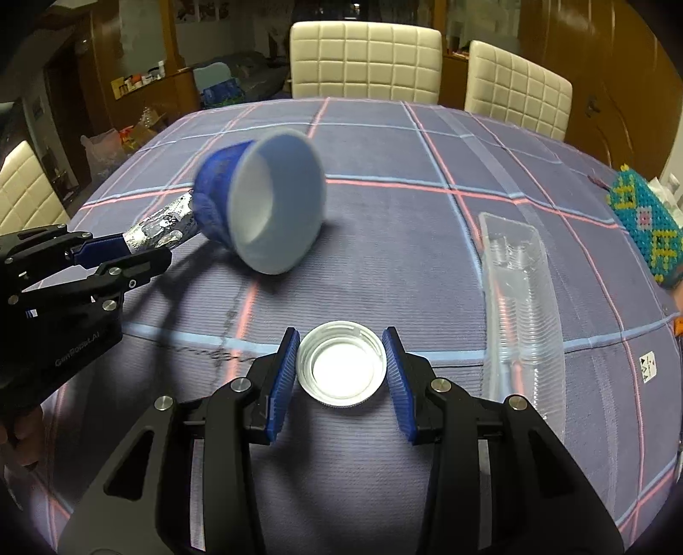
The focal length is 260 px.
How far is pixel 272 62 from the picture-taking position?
3927 mm

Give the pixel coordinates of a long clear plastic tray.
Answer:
(520,308)

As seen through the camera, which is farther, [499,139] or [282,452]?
[499,139]

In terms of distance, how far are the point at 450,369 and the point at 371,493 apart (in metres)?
0.075

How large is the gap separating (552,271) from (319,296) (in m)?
0.189

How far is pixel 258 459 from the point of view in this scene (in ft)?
0.311

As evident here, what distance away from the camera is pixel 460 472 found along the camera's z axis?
0.137ft

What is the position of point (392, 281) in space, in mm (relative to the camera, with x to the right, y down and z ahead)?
(32, 4, 161)

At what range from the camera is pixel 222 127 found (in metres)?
0.362

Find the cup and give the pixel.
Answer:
(265, 205)

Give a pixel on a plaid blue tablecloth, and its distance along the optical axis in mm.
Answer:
[384,238], 184 mm

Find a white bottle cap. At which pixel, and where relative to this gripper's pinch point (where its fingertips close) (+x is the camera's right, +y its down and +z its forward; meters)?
[341,366], offset (-0.001, 0.005, -0.016)

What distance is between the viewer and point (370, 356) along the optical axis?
0.377 feet

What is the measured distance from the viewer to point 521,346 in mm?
126

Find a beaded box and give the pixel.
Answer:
(644, 222)

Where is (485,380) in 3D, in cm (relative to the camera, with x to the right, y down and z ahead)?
(7.8, 5.7, 11.7)

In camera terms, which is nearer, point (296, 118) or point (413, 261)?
point (413, 261)

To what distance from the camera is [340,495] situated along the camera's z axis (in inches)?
3.37

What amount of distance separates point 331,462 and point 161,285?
0.158 m

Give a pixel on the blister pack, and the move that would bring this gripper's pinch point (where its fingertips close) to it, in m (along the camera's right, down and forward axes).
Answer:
(164, 228), offset (-0.109, -0.064, 0.004)

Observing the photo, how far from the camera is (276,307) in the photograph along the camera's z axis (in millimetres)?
148

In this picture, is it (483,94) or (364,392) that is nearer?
(364,392)

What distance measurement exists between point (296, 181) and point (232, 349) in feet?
0.334
